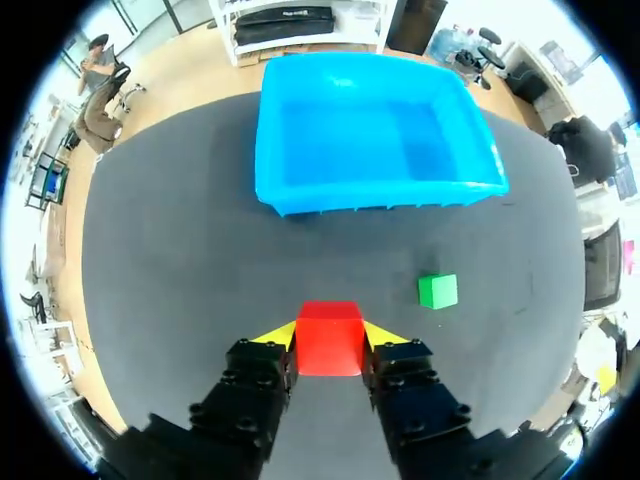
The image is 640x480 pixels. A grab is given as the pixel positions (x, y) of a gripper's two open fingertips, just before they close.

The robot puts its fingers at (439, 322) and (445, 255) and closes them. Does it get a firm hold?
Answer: Yes

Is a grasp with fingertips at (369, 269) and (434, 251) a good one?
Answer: No

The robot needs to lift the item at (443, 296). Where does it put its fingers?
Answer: [[423, 265], [442, 311]]

